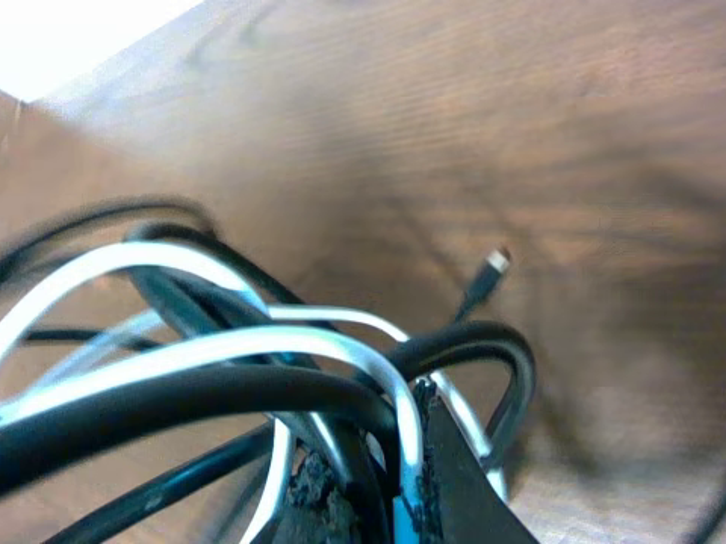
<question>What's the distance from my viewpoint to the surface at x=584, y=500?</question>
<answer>18.0 centimeters</answer>
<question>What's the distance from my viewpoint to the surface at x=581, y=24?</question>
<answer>25.0 centimeters</answer>
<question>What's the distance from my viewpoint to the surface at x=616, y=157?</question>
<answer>21.6 centimeters</answer>
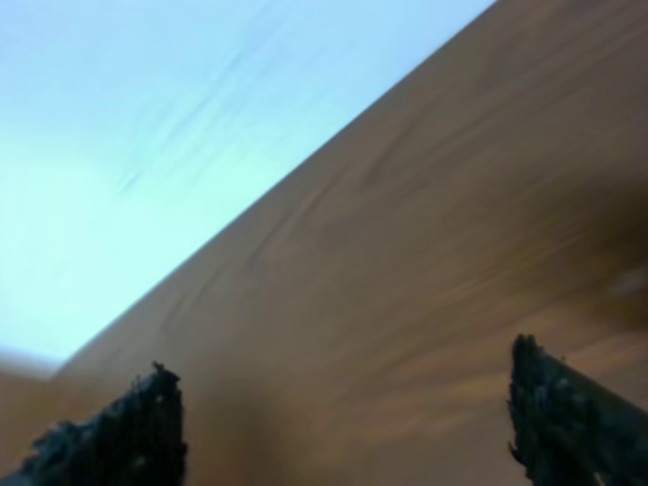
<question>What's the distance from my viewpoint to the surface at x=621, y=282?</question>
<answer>23.6 centimeters</answer>
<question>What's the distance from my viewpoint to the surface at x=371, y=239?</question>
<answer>39.8 centimeters</answer>
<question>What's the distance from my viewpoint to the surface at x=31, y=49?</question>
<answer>42.8 centimeters</answer>
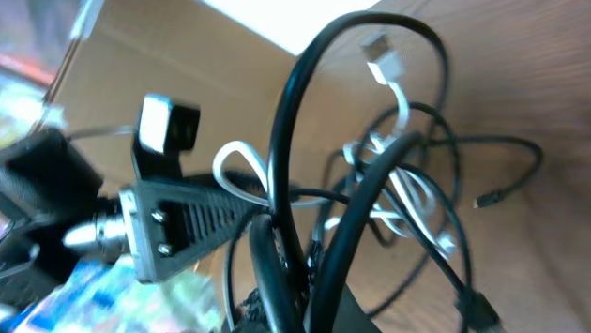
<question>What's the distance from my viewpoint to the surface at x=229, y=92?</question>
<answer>98.3 centimeters</answer>
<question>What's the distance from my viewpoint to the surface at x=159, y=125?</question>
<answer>22.6 centimeters</answer>
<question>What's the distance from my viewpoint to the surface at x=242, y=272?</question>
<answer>74.5 centimeters</answer>
